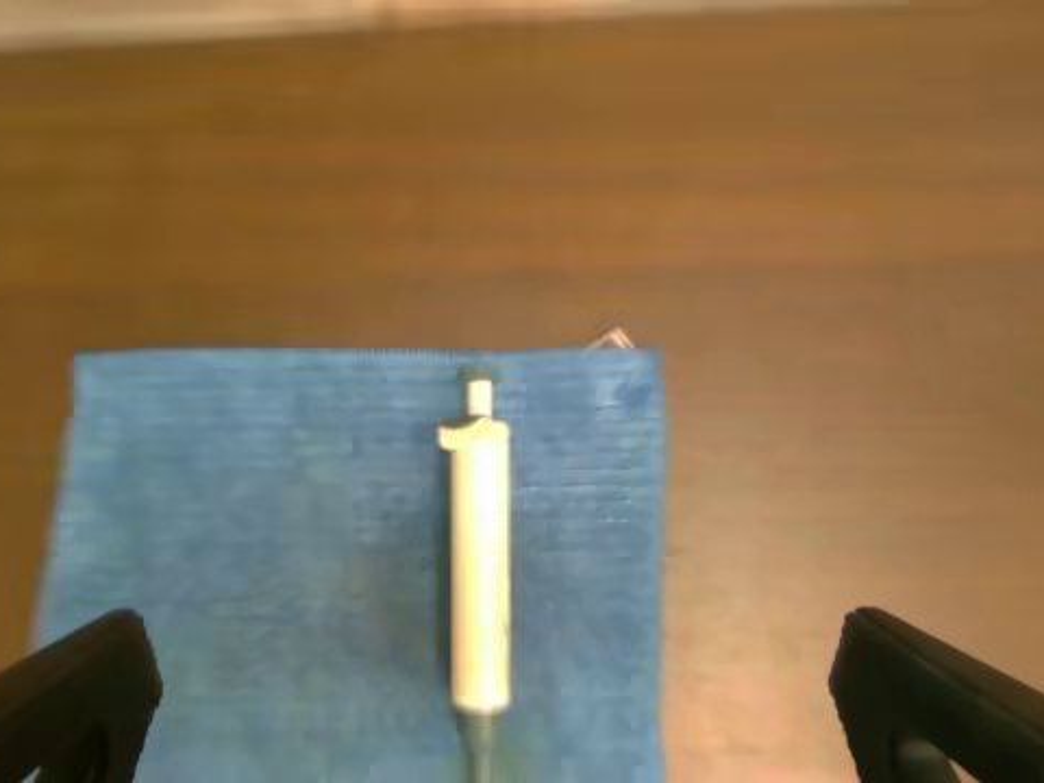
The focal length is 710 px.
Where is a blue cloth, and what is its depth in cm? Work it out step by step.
Position in the image: (253, 510)
Edge pixels: (48, 566), (660, 566)
Span in pixels = 660 - 48 = 612 px
Real span ≈ 28.4 cm
Distance from the camera = focal length × real span / span in pixels = 710 × 28.4 / 612 = 32.9 cm
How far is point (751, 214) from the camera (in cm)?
35.3
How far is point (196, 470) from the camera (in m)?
0.335
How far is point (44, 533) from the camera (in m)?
0.334
